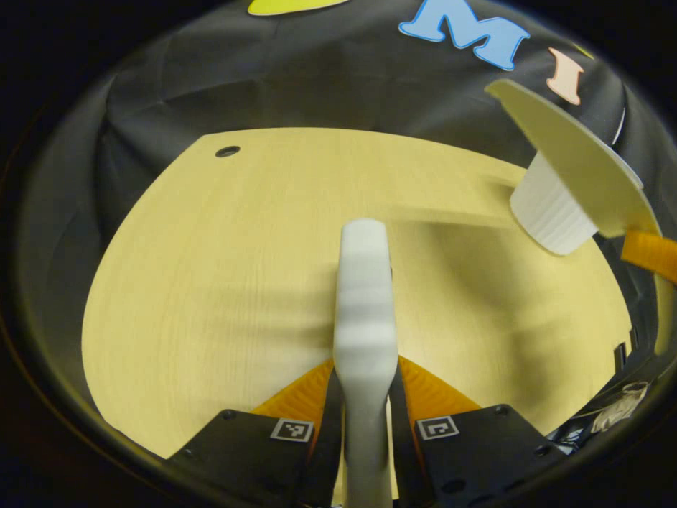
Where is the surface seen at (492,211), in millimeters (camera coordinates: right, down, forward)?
(282, -91, 348)

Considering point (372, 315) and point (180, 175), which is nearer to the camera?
point (372, 315)

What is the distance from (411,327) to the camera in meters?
0.213

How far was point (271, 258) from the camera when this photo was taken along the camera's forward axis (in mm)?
258

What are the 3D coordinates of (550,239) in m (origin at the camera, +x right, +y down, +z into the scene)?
(0.376, -0.032, 0.280)

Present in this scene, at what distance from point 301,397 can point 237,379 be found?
4.69 inches

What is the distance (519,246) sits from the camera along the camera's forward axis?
0.298 meters

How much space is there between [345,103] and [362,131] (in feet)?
0.326

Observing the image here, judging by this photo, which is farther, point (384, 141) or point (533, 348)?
point (384, 141)

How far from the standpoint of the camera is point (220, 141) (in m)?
0.465

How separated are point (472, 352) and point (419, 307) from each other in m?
0.084

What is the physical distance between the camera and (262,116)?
0.482 metres

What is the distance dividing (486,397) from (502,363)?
0.162 feet

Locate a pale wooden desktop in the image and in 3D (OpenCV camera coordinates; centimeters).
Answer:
[212, 266], at (-15.1, 1.7, 24.5)

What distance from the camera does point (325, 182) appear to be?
0.356 m

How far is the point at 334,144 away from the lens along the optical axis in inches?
17.87

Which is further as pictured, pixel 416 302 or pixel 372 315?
pixel 416 302

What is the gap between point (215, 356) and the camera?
0.181m
